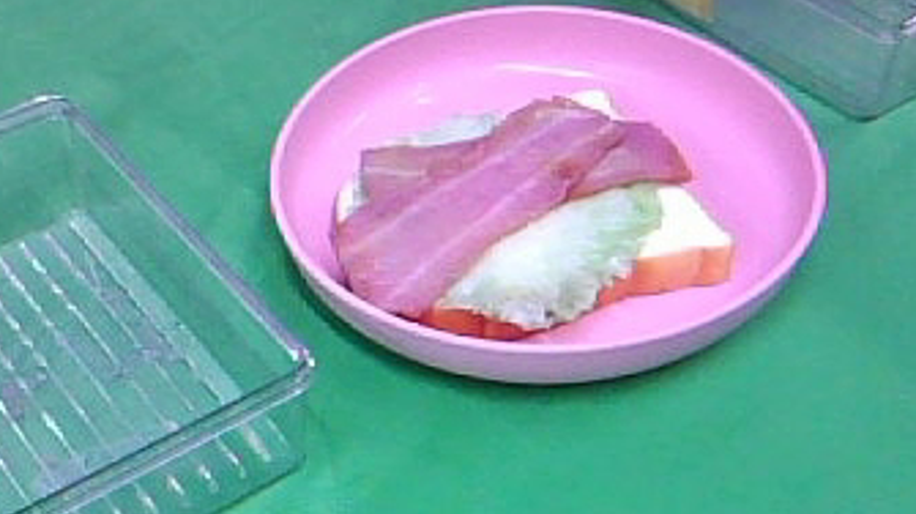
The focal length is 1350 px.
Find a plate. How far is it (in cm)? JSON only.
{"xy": [479, 61], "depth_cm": 58.6}
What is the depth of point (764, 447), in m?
0.46
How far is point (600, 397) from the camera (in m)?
0.48
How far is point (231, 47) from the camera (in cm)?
63.7
